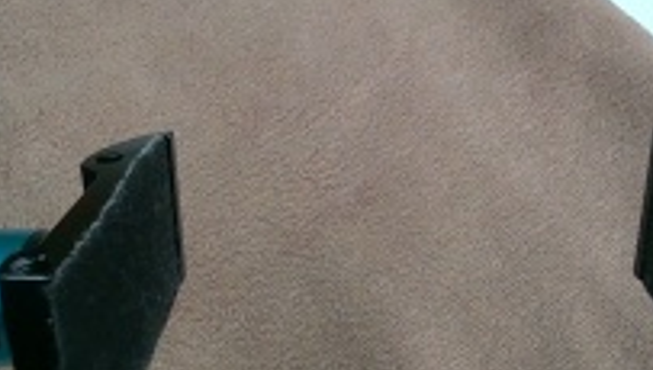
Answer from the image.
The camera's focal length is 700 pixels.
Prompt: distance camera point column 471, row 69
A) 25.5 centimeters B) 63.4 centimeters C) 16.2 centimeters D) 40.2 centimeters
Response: A

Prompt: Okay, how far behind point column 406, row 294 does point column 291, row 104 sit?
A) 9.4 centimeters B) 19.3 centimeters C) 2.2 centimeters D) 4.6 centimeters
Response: D

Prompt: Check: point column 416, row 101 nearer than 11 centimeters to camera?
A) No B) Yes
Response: A

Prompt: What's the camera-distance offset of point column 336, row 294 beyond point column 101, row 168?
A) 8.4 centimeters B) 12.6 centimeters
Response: B

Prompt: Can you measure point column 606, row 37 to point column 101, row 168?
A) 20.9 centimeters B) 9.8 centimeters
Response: A

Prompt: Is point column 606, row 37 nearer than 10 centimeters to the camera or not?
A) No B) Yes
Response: A

